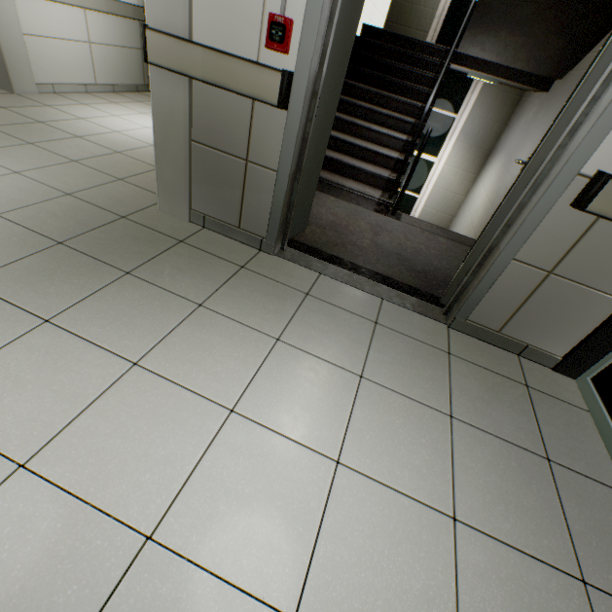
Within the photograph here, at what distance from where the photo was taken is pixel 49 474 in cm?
104

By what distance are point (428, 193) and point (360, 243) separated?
5.54 meters

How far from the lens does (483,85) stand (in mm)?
6092

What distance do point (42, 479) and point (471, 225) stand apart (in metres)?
6.50

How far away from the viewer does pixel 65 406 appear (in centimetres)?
122

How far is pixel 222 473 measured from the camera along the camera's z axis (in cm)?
117

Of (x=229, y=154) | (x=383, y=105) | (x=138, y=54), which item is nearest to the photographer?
(x=229, y=154)

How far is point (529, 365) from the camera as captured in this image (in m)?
2.12

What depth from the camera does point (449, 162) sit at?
6975 millimetres

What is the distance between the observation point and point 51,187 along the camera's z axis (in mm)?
2402

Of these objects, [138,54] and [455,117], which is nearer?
[138,54]

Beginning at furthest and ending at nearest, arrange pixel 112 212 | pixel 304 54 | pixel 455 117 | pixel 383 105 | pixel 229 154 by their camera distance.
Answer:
pixel 455 117 → pixel 383 105 → pixel 112 212 → pixel 229 154 → pixel 304 54

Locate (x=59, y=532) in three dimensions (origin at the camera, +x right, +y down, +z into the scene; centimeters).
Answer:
(-74, 68, 94)

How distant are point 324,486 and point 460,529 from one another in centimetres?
56

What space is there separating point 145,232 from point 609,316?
120 inches

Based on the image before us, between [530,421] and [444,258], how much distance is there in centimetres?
179

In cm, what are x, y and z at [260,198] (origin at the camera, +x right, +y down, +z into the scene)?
(-32, -76, 220)

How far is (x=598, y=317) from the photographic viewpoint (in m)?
1.88

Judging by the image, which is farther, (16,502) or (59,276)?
(59,276)

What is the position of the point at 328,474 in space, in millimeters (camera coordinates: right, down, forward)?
(90, 679, 1259)

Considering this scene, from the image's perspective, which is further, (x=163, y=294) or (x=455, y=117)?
(x=455, y=117)

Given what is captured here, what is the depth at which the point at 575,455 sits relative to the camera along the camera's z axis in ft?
5.34

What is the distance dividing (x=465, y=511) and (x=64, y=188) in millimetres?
3310
